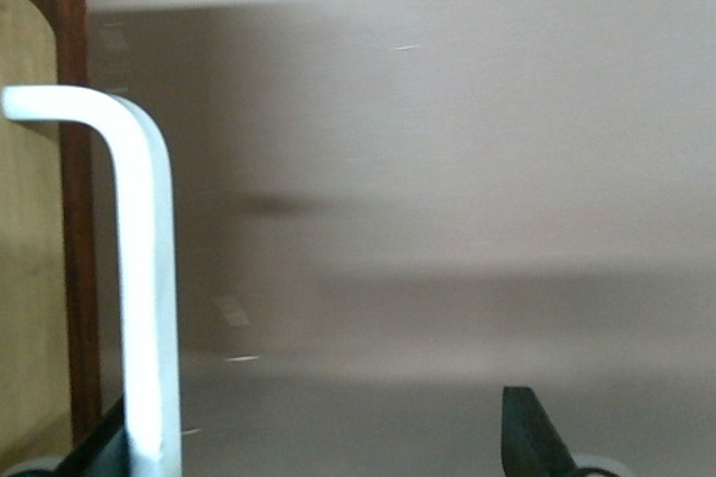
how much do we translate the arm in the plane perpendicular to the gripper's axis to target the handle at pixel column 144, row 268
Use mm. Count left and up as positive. (37, 48)
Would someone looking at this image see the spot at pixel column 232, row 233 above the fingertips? yes
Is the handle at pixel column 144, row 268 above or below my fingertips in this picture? above
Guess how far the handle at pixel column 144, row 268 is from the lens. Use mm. 120
